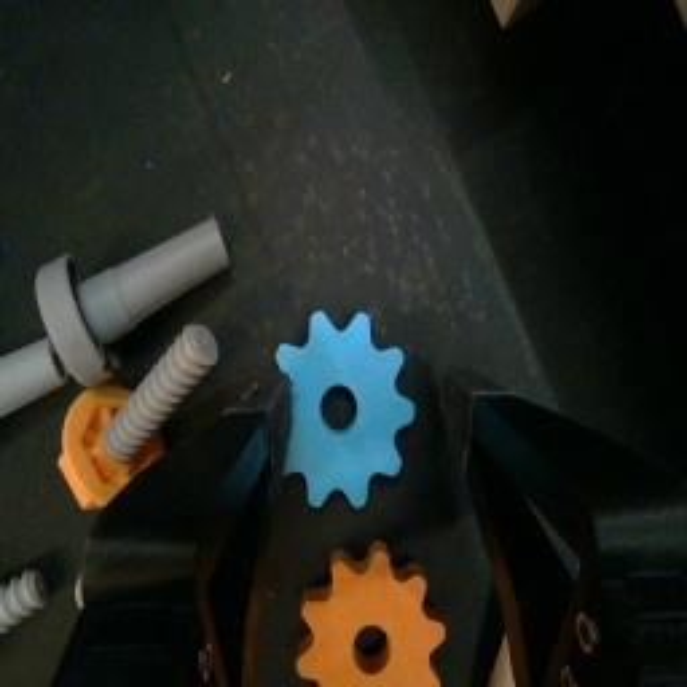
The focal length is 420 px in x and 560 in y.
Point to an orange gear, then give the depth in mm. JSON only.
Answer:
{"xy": [374, 623], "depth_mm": 147}

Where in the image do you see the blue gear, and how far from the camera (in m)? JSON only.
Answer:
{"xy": [342, 409], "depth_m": 0.150}

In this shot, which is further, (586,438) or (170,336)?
(170,336)

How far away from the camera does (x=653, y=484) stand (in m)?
0.076

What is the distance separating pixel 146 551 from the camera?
0.070 metres

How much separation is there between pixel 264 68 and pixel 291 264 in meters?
0.054

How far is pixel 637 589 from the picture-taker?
70 mm

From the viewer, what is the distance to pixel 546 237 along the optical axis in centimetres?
15.3

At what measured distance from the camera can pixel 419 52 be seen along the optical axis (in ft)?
0.500

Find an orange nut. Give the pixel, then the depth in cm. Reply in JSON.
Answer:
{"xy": [89, 446], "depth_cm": 13.0}

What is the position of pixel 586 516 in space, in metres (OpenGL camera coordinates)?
(0.042, -0.023, -0.073)

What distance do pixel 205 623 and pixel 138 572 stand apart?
0.014 m

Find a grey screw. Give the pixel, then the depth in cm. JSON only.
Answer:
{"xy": [178, 385], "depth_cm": 11.8}

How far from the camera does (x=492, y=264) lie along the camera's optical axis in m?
0.153

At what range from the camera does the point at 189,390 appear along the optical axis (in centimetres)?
12.0

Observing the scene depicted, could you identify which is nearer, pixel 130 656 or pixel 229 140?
pixel 130 656

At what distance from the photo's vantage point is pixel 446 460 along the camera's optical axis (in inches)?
5.99

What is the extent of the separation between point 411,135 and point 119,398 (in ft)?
0.402

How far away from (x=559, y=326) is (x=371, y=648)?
0.366ft

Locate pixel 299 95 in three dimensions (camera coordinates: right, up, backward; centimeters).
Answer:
(-1.7, 6.6, -15.1)

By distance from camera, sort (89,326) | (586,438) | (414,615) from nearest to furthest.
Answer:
(586,438) < (89,326) < (414,615)
